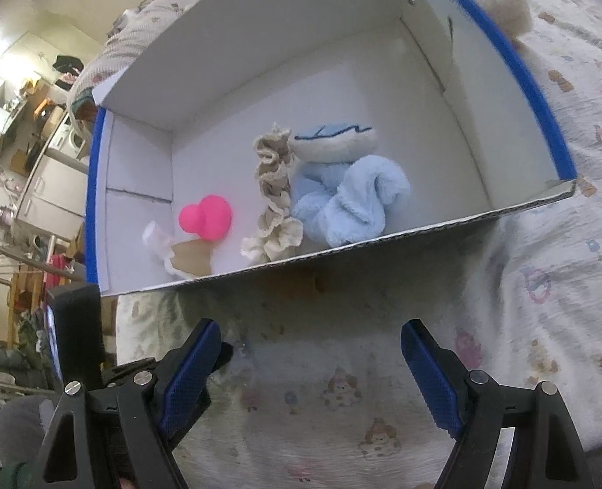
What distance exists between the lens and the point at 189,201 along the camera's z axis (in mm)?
293

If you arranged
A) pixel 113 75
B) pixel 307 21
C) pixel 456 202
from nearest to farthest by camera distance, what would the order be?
pixel 456 202 < pixel 307 21 < pixel 113 75

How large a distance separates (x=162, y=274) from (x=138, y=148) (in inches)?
6.15

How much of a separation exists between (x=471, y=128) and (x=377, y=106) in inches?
3.20

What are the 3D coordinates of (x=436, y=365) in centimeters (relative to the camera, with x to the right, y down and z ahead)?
(4.4, 4.0, 7.4)

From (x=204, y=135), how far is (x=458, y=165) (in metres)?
0.271

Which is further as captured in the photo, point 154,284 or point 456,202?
point 154,284

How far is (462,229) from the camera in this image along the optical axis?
0.156 meters

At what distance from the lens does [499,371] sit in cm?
11.9

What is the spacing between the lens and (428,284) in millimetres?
162

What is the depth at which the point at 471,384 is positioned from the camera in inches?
2.45

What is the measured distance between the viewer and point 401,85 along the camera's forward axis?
0.611ft

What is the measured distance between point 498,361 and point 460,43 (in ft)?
0.626

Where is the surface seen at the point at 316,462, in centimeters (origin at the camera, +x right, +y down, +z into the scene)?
(0.9, 16.4, 15.4)

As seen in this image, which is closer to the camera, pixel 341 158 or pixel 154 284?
pixel 341 158

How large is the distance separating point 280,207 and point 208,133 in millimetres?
182

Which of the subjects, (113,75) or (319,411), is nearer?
(319,411)

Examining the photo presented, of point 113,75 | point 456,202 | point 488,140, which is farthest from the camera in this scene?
point 113,75

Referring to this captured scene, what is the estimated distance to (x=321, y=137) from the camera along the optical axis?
0.170 meters

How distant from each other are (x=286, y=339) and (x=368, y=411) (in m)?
0.084

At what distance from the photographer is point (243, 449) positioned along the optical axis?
0.183 m

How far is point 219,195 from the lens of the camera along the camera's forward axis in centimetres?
26.8

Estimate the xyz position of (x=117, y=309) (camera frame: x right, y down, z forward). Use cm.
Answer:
(-29.0, 10.0, 34.3)
